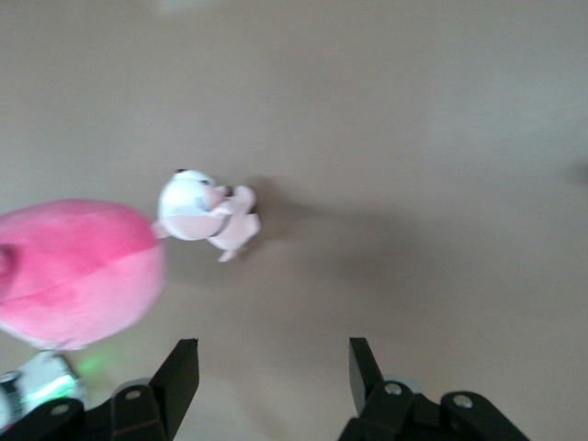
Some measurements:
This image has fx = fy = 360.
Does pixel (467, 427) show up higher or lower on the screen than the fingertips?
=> Lower
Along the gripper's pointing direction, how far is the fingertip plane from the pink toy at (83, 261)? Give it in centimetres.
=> 12.5 centimetres
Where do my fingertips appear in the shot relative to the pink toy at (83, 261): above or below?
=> Below
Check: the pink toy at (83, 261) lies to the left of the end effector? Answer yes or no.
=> Yes
